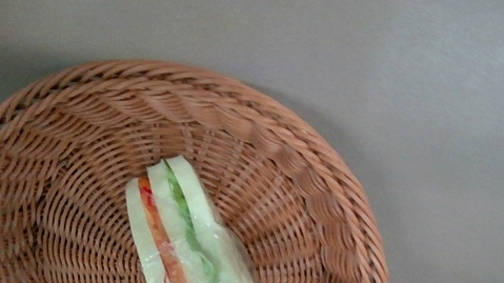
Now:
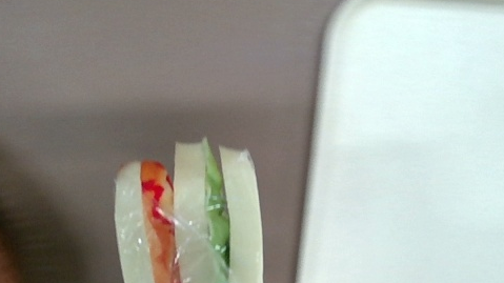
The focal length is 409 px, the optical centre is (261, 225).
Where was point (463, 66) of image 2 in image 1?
out of view
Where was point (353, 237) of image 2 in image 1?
out of view
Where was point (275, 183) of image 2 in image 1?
out of view
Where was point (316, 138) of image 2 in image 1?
out of view
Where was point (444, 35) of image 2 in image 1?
out of view
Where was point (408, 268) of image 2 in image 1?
out of view
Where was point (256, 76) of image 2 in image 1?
out of view
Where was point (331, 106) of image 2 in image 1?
out of view
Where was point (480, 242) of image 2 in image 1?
out of view
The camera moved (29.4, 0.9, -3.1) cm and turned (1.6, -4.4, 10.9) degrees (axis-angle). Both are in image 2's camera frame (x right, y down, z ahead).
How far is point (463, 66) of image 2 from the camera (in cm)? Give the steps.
Match in image 1: out of view, so can't triangulate
Estimated depth ≈ 26.3 cm
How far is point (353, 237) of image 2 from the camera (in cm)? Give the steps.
Match in image 1: out of view, so can't triangulate
Estimated depth ≈ 31.0 cm
